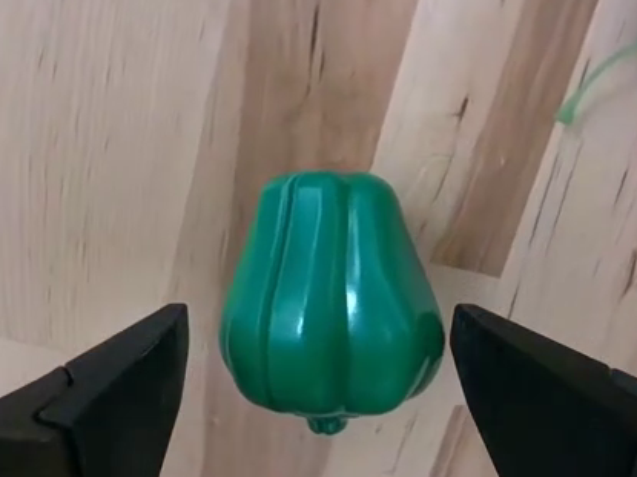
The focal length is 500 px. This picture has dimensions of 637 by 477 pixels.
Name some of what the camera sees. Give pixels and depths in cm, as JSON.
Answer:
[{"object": "green toy pepper", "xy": [327, 324], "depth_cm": 9.4}]

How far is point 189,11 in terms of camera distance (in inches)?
4.62

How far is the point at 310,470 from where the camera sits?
14.8 centimetres

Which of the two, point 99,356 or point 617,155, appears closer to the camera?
point 99,356

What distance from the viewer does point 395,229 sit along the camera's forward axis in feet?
0.341

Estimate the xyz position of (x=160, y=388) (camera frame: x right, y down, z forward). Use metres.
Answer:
(-0.028, 0.026, 0.084)

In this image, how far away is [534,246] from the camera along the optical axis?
5.58 inches

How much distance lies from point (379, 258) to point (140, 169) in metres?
0.066

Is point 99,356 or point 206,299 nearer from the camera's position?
point 99,356

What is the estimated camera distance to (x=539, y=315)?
0.147 metres

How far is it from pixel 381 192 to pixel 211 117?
0.160 ft

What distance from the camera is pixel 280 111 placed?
0.125m

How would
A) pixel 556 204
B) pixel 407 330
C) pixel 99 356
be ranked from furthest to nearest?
1. pixel 556 204
2. pixel 407 330
3. pixel 99 356

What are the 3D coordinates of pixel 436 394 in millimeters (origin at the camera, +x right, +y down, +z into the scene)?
(35, 46, 148)

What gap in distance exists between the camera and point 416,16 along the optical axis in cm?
12.5

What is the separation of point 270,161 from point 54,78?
0.056 m

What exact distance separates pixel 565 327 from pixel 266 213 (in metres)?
0.098

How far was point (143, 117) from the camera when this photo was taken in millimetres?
121
